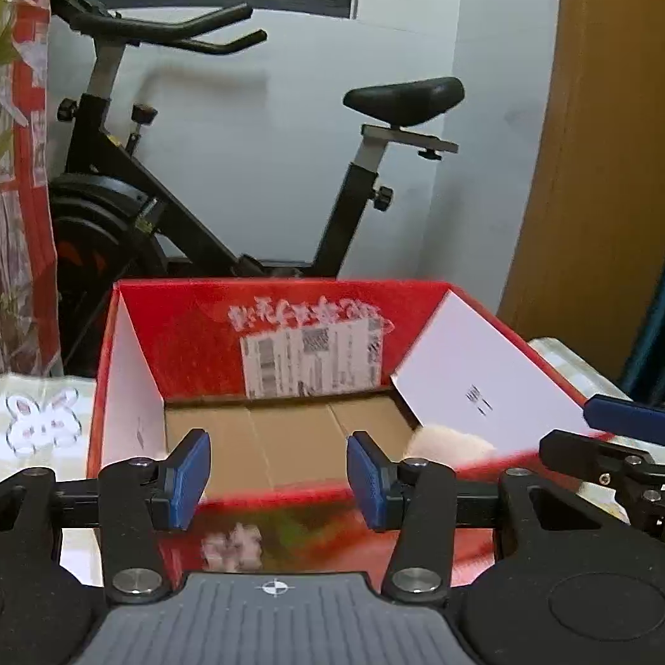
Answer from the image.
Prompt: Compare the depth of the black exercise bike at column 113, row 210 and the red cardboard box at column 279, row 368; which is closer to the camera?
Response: red cardboard box

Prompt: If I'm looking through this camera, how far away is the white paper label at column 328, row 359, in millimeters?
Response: 434

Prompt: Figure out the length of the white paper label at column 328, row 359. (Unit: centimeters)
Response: 13.1

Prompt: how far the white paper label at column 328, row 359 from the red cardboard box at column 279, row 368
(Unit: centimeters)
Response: 4.6

